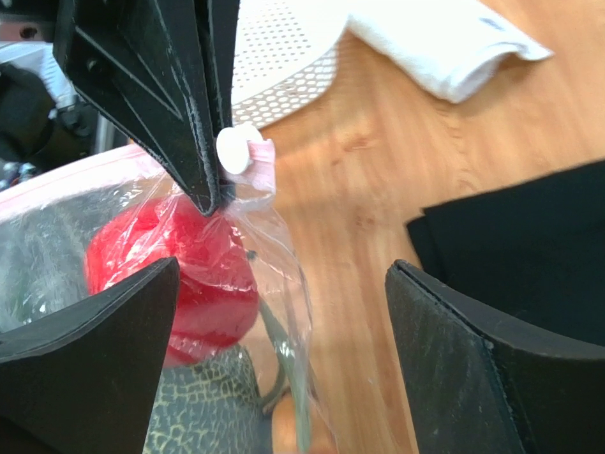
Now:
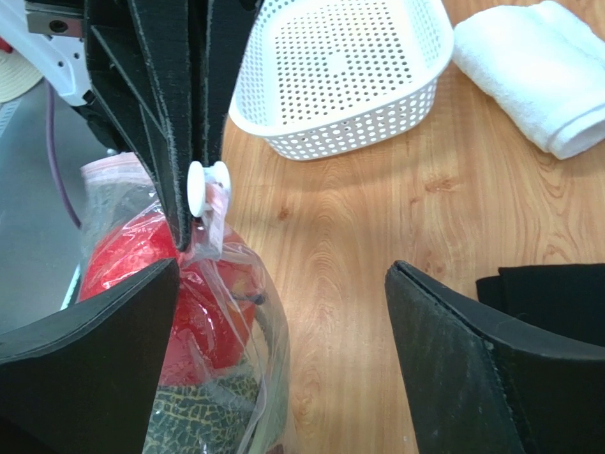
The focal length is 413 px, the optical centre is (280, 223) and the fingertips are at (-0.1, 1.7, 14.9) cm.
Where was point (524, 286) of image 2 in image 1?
[446, 219]
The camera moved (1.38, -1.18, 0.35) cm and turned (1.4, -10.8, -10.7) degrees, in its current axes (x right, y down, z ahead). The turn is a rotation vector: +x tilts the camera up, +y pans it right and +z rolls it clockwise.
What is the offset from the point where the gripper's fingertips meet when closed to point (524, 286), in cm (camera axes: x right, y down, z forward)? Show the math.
Match in image 1: (446, 219)
Lens distortion: small, but the shift is too small to rely on once the turn is undone
Estimated depth ≈ 32.9 cm
Right of the camera ≈ 19.7 cm
Down from the camera ≈ 5.1 cm
Offset = (right, down, depth) - fingertips = (19.7, 5.1, 32.9) - (-0.1, 1.7, 14.9) = (19.8, 3.4, 18.0) cm
Between the fingers? no
